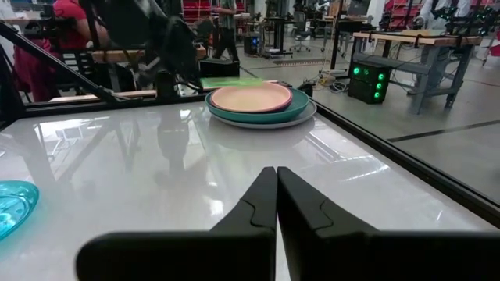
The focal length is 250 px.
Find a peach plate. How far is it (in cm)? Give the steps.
Location: (251, 97)
Edges: (211, 102), (291, 94)
Size in pixels = √((291 - 211)² + (102 - 94)²) = 80 px
True size ≈ 18.9 cm
Distance from the camera = focal length × true size / size in pixels = 250 × 18.9 / 80 = 59.1 cm
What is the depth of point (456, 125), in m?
2.713
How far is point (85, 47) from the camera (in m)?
1.914
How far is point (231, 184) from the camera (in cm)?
37.9
